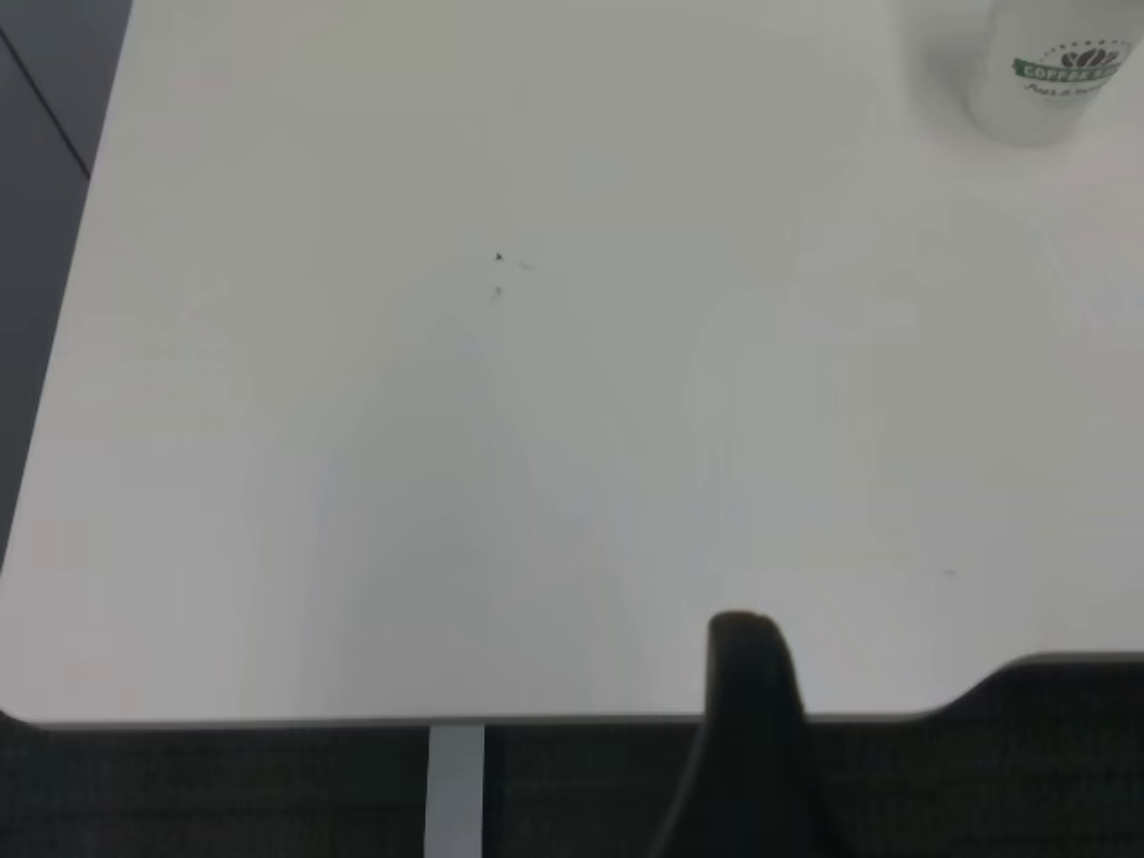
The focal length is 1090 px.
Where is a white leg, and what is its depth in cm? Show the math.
Location: (454, 790)
Opposite edges: (427, 791), (481, 792)
Apparent size = √((481 - 427)² + (792 - 791)²) = 54 px
True size ≈ 6.0 cm
Depth = focal length × true size / apparent size = 1090 × 6.0 / 54 = 121.1 cm
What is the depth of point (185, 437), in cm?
51.8
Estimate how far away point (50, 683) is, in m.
0.468
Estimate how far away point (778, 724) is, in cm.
9.9
